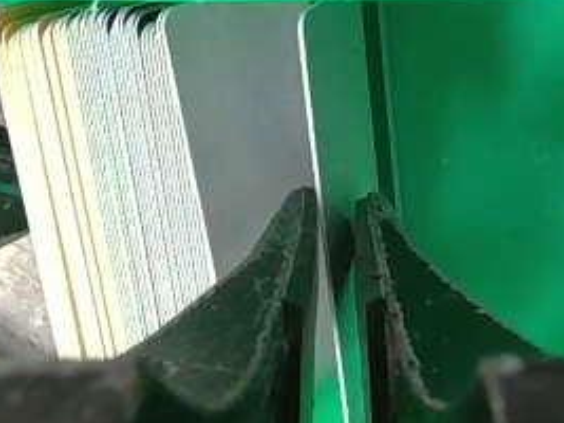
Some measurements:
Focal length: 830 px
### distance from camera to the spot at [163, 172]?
Depth: 0.15 meters.

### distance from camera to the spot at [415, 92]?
Depth: 0.17 meters.

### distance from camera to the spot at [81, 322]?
Depth: 0.17 meters.

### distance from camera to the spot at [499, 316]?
Depth: 0.19 meters.

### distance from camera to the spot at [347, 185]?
Depth: 0.16 meters.

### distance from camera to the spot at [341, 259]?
Depth: 0.15 meters.

